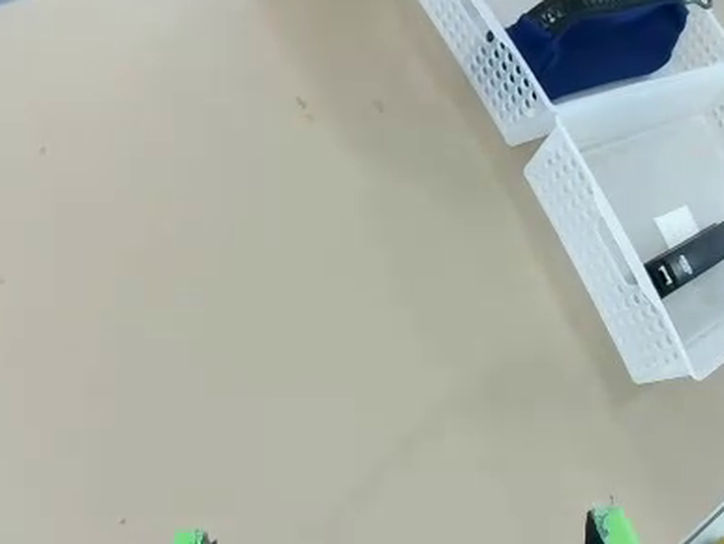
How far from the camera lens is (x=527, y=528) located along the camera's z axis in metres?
0.434

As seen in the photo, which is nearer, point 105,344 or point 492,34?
point 105,344

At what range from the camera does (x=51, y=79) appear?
1.443ft

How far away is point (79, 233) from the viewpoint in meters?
0.412

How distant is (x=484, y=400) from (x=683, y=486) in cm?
19.4

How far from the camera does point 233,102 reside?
476mm

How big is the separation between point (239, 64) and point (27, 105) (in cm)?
15.8

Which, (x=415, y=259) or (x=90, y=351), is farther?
(x=415, y=259)

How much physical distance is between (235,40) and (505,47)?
0.204m

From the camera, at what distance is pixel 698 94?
23.04 inches

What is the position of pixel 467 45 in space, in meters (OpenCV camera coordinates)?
(0.085, -0.186, 0.530)

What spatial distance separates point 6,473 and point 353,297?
250 mm

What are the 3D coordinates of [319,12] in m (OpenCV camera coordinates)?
(-0.034, -0.213, 0.527)

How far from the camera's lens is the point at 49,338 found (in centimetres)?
38.5

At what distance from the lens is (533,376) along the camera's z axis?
1.560ft

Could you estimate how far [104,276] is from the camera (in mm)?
407

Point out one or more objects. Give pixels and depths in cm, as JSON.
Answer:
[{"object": "small black stapler", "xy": [702, 250], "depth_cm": 51.0}, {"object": "dark navy zip pouch", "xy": [599, 30], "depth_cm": 52.0}]
